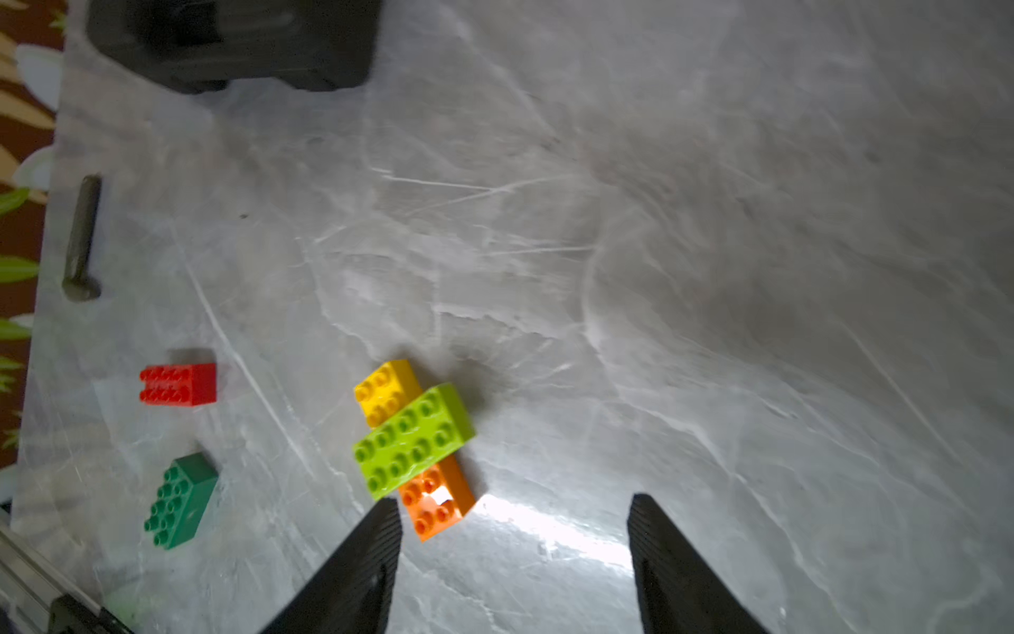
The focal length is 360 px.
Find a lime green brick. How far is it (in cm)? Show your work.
Pixel: (428, 430)
Edges: (362, 472), (463, 406)
Apparent size = √((463 - 362)² + (472 - 406)²) = 121 px
Real size ≈ 6.7 cm
Depth = focal length · real size / apparent size = 360 · 6.7 / 121 = 19.9 cm
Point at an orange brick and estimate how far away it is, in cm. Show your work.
Pixel: (441, 485)
Edges: (409, 514), (466, 481)
Apparent size = √((466 - 409)² + (514 - 481)²) = 66 px
Real size ≈ 3.7 cm
Depth = focal length · real size / apparent size = 360 · 3.7 / 66 = 20.2 cm
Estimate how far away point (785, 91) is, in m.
0.169
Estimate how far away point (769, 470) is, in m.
0.166
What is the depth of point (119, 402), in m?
0.356
